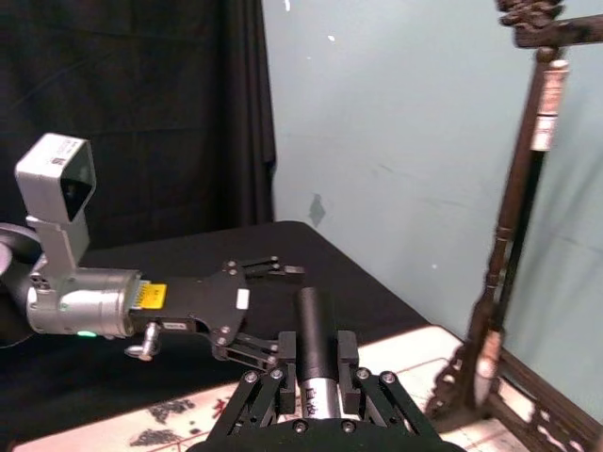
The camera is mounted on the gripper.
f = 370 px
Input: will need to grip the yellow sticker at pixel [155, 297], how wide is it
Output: 20 mm
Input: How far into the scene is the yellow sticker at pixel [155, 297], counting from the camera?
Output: 308 mm
